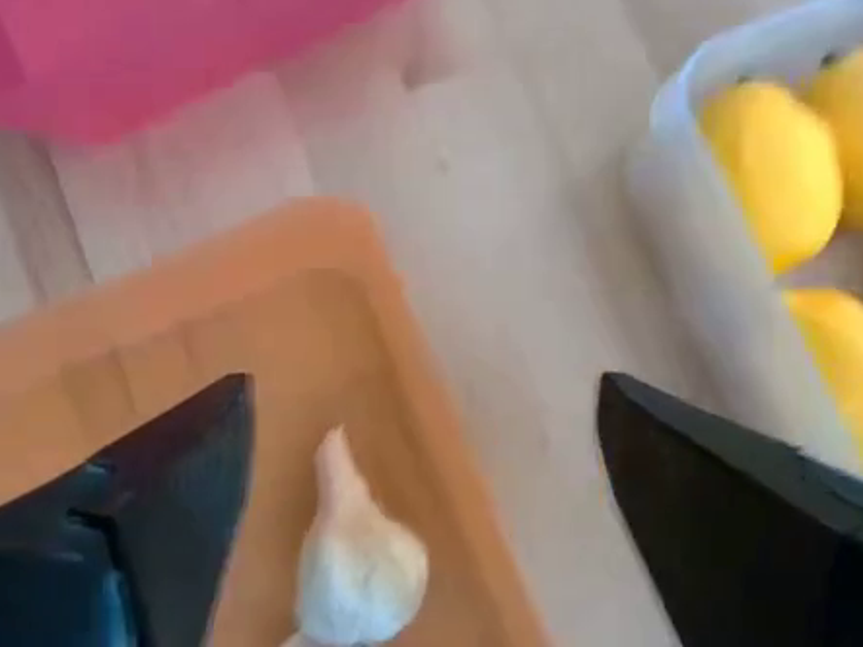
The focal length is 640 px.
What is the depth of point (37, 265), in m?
0.247
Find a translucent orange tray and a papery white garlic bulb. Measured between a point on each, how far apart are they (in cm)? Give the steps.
Translucent orange tray: pixel (39, 395), depth: about 24.2 cm
Papery white garlic bulb: pixel (354, 554), depth: about 19.2 cm
Difference in the image plane: about 12.8 cm
Depth difference = 24.2 - 19.2 = 5.0 cm
Straight-line distance = sqrt(difference in the image plane^2 + depth difference^2) = sqrt(12.8^2 + 5.0^2) = 13.7 cm
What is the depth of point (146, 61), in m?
0.199
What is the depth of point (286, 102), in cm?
25.0
